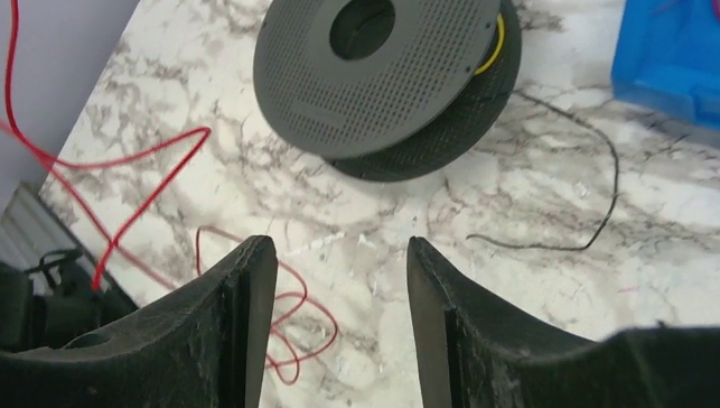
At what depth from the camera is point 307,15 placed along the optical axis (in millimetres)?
375

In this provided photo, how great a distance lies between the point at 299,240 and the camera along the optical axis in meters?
0.409

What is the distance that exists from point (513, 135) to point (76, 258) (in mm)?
492

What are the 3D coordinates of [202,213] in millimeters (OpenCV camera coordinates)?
(-155, 9, 477)

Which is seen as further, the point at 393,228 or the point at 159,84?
the point at 159,84

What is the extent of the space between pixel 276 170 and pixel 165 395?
0.382 metres

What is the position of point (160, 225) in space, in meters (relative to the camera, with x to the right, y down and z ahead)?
(-0.208, 0.023, 0.504)

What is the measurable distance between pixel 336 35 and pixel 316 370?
10.07 inches

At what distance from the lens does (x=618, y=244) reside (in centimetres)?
29.1

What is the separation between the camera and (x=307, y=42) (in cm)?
36.8

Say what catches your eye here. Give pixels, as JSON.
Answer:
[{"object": "thin black cable", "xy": [615, 188]}]

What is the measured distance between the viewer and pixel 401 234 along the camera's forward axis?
14.35 inches

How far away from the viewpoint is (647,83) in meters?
0.251

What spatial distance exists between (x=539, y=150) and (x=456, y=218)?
7.2cm

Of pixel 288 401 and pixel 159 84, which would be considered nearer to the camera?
pixel 288 401

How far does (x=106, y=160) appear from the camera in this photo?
1.913 feet

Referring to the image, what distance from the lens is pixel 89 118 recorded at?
0.628 meters

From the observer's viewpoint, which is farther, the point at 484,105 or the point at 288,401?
the point at 288,401
